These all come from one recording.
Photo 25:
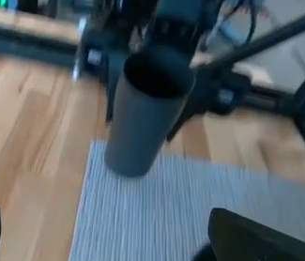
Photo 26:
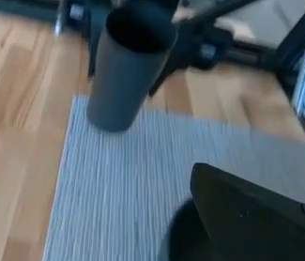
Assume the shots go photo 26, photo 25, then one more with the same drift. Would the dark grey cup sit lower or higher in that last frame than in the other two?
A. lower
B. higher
A
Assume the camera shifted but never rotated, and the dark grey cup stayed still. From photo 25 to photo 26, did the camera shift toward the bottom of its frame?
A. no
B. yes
B
